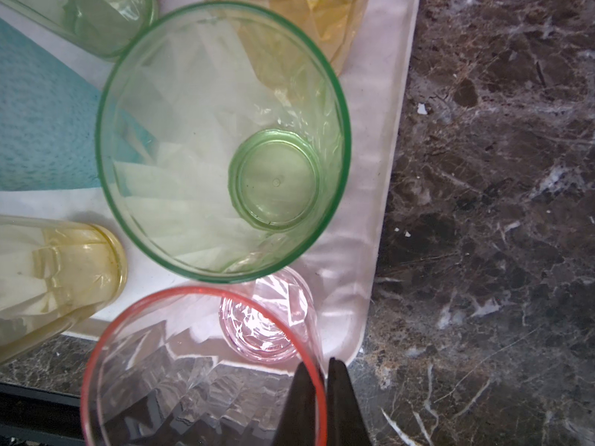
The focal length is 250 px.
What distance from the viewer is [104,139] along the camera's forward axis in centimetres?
8.6

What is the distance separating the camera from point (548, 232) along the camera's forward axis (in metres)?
0.155

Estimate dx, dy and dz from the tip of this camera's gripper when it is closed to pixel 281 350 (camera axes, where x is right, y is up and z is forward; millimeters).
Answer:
(-18, -23, 66)

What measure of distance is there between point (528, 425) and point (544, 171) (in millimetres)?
165

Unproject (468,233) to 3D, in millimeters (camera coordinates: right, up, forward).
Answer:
(117, -7, 162)

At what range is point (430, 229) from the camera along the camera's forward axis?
16.5 cm

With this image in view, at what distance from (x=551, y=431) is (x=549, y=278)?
10.2cm

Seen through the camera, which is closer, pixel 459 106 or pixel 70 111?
pixel 70 111

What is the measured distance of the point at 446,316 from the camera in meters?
0.165

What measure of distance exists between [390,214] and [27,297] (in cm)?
19.8

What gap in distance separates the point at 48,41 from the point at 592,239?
39.1 centimetres

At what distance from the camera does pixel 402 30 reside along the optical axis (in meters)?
0.159

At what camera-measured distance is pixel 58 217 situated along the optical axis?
0.193m

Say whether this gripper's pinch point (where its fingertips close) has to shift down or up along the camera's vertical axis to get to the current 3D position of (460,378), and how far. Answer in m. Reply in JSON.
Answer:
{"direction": "down", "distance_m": 0.049}

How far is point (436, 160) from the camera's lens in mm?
163

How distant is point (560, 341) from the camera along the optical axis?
0.511ft

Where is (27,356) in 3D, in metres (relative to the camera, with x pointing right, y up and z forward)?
(-0.202, -0.094, 0.203)

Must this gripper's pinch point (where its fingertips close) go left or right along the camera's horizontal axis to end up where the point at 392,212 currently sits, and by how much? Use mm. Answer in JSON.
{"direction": "right", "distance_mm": 57}

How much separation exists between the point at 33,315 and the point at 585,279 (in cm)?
32.2

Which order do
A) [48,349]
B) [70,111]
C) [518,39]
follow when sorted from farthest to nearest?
[48,349] > [518,39] > [70,111]

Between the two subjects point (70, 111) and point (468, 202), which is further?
point (468, 202)

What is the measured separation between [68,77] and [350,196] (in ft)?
0.536

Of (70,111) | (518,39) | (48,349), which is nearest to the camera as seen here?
(70,111)

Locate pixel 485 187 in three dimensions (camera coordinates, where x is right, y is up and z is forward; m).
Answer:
(0.127, 0.022, 0.160)

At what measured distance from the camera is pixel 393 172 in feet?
0.550

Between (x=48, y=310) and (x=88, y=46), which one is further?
(x=88, y=46)

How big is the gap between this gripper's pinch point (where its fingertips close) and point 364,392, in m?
0.107
